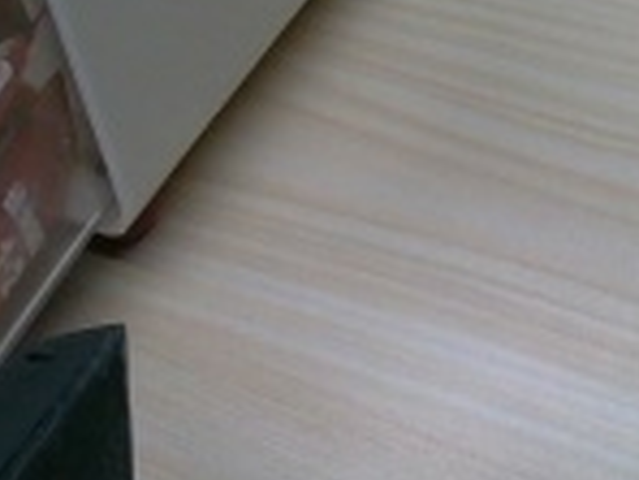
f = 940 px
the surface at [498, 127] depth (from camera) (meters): 0.208
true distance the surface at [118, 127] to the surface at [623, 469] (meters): 0.101
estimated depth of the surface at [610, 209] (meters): 0.191
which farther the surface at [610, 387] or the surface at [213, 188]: surface at [213, 188]
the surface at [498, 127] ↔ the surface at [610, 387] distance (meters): 0.068
